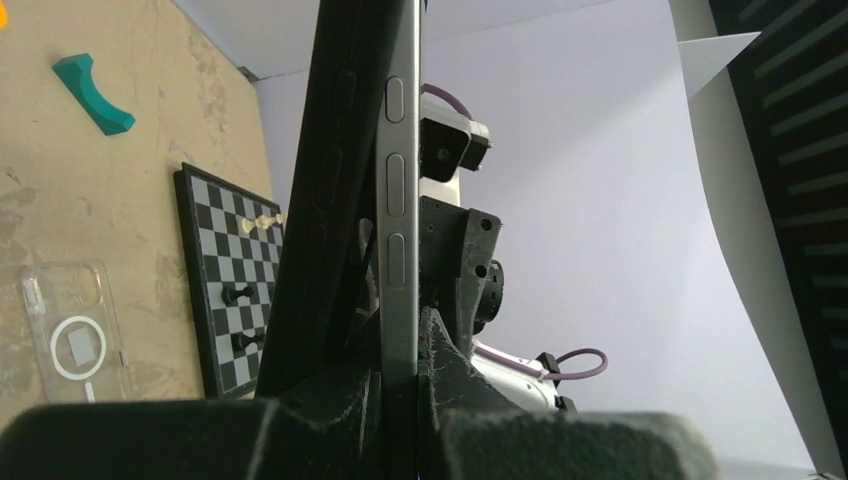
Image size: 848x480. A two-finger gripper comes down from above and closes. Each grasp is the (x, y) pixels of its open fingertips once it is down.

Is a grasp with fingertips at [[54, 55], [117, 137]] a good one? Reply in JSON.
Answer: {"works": true}

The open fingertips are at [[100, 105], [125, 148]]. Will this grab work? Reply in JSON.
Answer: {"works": false, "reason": "finger_hits_object"}

